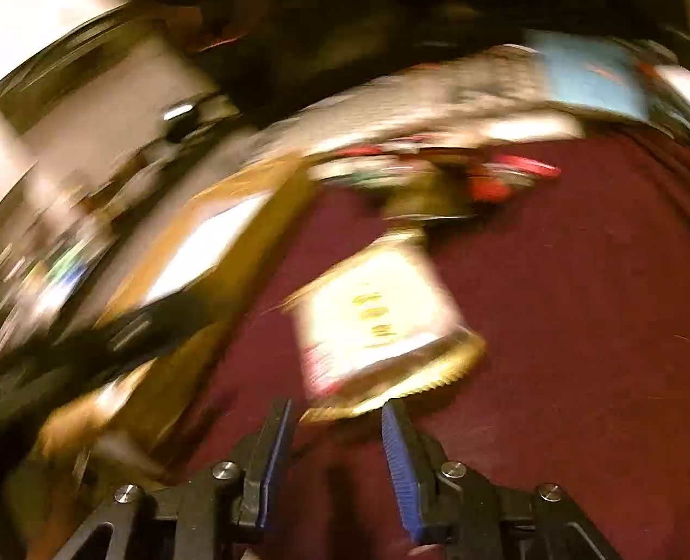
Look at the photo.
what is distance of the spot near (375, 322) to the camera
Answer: 14.9 cm
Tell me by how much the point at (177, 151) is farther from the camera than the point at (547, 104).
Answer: 110.3 cm
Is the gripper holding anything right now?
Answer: No, its jaws look open and empty.
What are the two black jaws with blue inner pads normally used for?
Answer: They are used for grasping and picking up objects.
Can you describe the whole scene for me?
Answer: A blurry view shows a dark red surface with a shiny gold-edged packet lying in front of an open two-fingered gripper. Behind it are some red and gold items and a pale, cluttered strip with a blue object. On the left there is a yellowish-brown box-like object with a dark bar across it.
